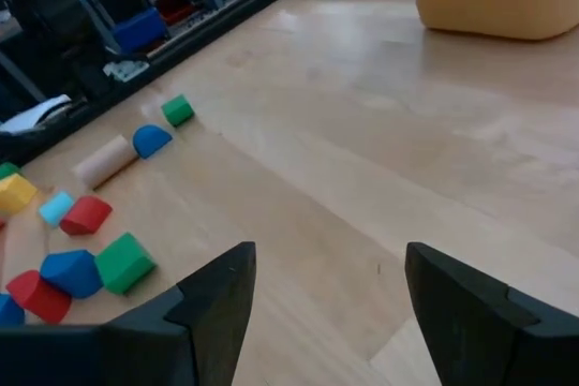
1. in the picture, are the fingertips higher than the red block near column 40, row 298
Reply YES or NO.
YES.
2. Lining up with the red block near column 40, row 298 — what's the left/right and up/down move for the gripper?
In the plane at right angles to the fingers, the tool must move to align with the red block near column 40, row 298 by 183 mm to the left and 91 mm down.
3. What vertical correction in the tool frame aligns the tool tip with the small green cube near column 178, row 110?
The vertical component of the small green cube near column 178, row 110's offset from the gripper axis, in the wrist image, is 6 mm up.
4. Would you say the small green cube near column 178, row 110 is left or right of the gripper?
To line up with the small green cube near column 178, row 110, the gripper must shift left.
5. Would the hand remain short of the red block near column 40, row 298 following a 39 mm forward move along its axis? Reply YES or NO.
YES
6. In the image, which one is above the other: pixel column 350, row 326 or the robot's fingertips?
The robot's fingertips appear above pixel column 350, row 326 in the image.
